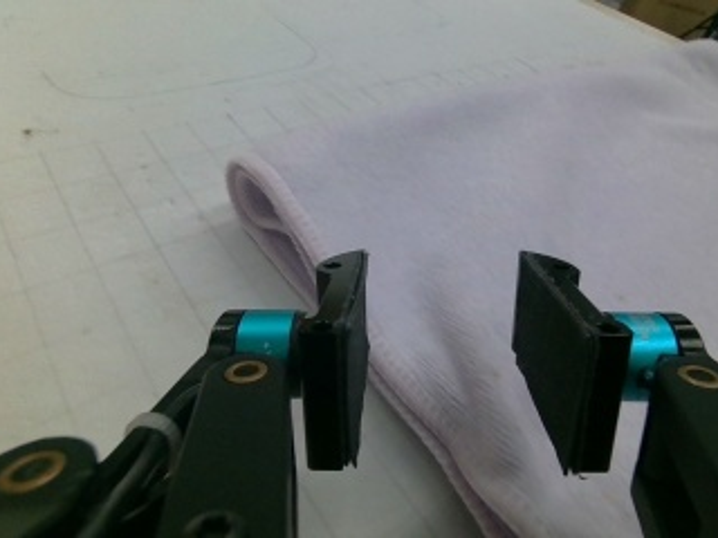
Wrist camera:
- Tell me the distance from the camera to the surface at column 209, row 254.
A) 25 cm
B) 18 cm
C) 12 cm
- B)
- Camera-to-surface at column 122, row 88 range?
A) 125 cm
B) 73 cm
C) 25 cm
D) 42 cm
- C)
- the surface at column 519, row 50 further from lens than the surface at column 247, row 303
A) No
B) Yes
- B)
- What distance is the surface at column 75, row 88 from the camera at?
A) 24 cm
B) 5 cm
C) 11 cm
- A)
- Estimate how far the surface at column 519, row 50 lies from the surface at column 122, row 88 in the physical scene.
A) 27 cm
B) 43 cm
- A)
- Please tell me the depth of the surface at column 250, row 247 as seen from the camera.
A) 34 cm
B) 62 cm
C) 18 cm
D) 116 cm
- C)
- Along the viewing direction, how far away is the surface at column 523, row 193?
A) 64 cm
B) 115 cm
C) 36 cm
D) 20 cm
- D)
